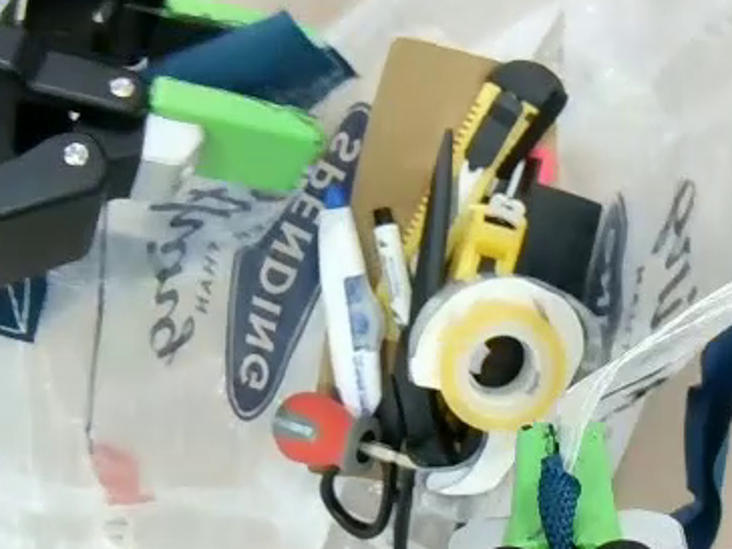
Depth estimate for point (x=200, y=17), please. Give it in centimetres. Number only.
18.2
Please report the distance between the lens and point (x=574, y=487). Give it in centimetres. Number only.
11.8
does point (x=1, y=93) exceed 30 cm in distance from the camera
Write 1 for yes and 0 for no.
0
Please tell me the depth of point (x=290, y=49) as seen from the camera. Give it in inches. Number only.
7.2
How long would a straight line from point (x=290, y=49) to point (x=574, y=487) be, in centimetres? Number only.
12.6
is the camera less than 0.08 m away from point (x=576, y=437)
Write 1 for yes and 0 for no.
0
